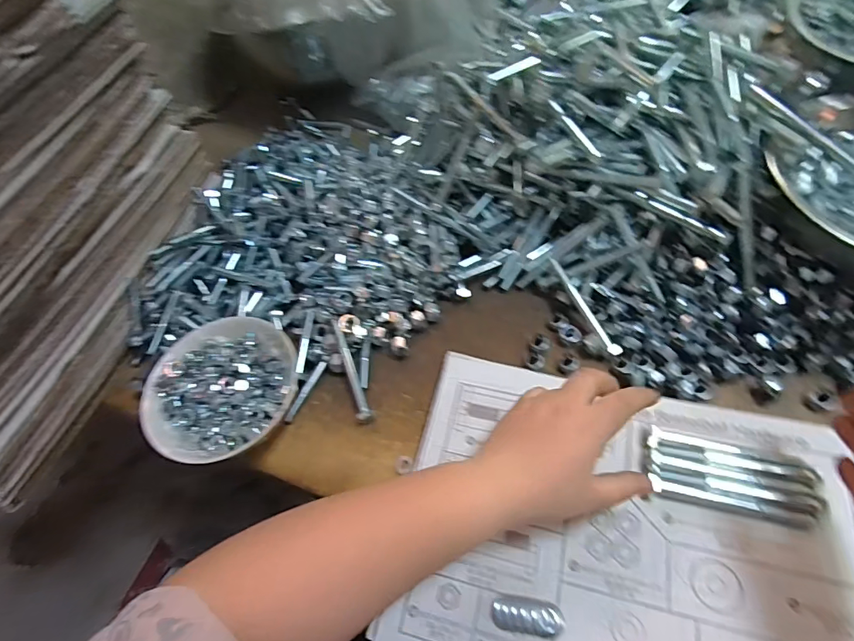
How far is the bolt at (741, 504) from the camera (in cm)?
32.7
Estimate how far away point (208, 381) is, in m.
0.39
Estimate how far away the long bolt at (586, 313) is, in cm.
42.2
